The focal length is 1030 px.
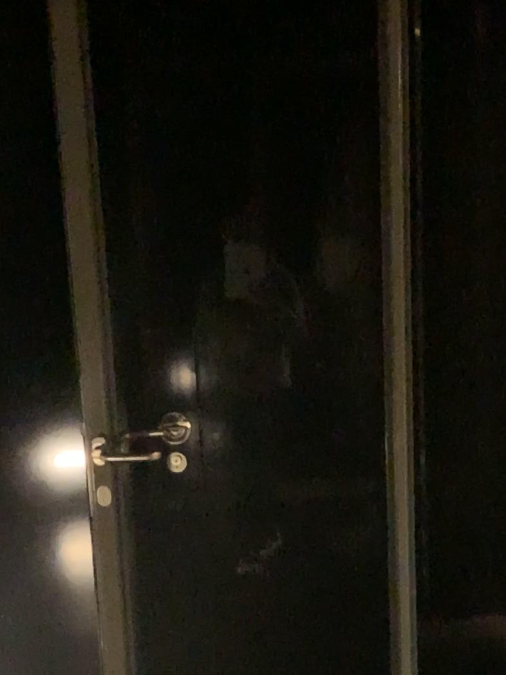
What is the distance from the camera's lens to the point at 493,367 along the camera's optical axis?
2390 mm

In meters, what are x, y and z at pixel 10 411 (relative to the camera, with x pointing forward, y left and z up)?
(2.52, 0.59, -0.18)

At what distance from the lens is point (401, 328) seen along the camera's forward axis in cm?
225

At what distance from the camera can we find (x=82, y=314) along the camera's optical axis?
226 cm

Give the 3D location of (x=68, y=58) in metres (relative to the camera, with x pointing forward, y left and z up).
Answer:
(2.25, 0.38, 0.58)

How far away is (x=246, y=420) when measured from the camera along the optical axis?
2470 mm

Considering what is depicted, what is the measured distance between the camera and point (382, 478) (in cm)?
229

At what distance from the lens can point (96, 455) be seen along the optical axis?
7.48ft

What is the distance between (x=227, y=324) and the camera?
2.43m

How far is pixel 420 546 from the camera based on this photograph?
95.3 inches

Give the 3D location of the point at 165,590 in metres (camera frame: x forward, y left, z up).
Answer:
(2.53, 0.22, -0.63)

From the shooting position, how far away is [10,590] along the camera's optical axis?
8.45 ft
